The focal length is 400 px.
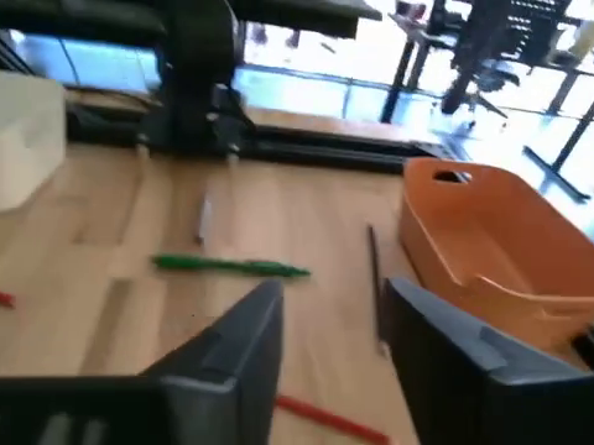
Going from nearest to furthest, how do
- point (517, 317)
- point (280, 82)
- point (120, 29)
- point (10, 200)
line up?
point (517, 317) → point (10, 200) → point (120, 29) → point (280, 82)

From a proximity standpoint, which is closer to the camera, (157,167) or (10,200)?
(10,200)

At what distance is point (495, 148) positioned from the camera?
3.161 metres

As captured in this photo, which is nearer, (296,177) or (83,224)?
(83,224)

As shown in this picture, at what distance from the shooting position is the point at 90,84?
0.606 metres

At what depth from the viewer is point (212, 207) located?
0.430m

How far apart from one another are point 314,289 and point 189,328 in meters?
0.114

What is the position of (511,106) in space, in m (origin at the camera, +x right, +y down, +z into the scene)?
(1.866, -1.005, 3.445)

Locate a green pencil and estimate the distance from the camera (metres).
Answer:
[228,265], 0.358 metres

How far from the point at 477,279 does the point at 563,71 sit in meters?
2.539

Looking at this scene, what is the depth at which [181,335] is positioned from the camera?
297mm

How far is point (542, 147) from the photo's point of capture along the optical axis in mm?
3200

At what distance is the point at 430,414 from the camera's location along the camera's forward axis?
0.254 ft

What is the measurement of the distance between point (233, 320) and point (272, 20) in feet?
2.819

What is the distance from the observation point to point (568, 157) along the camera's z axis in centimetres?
312.3

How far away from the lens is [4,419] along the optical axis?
36 mm

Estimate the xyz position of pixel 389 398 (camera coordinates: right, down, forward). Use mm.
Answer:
(66, 127, 287)

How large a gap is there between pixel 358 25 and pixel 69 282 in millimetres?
772
